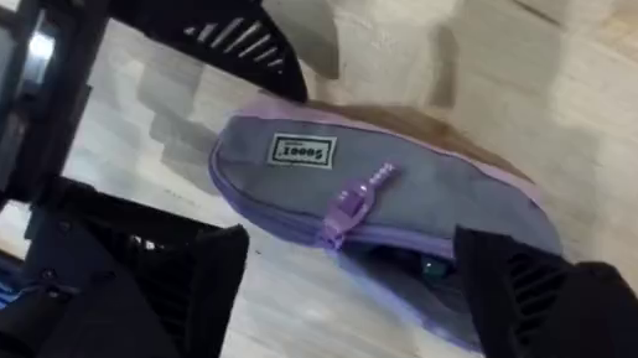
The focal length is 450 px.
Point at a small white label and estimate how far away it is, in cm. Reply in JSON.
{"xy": [296, 150], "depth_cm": 26.7}
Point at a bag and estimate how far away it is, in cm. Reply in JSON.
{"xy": [362, 193], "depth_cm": 23.4}
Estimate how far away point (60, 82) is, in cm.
17.7
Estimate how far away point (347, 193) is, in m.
0.23
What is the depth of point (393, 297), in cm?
25.1
